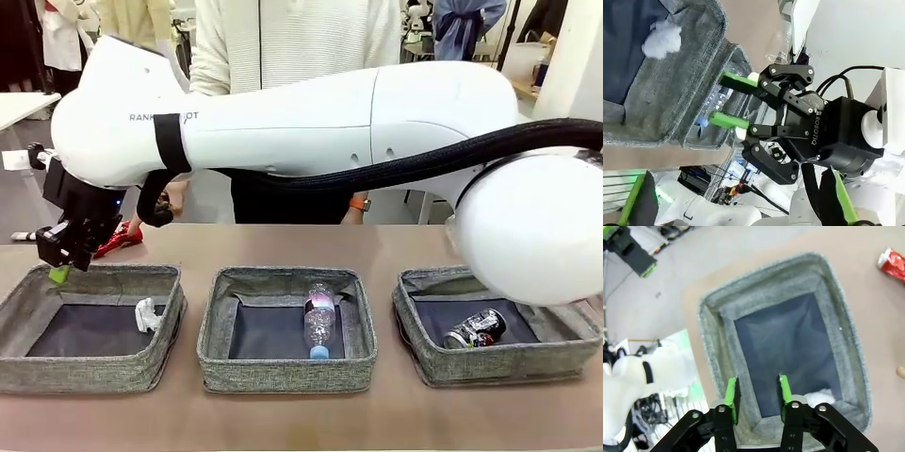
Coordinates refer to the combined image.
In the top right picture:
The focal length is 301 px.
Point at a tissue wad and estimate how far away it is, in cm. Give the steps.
Location: (661, 39)
Edges: (655, 58), (672, 23)
Size in the image = √((672 − 655)² + (58 − 23)²) = 39 px
Real size ≈ 6.0 cm
Distance from the camera = focal length × real size / size in the image = 301 × 6.0 / 39 = 46.3 cm
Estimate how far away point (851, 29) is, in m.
2.958
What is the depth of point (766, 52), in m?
1.089
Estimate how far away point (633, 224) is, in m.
0.112
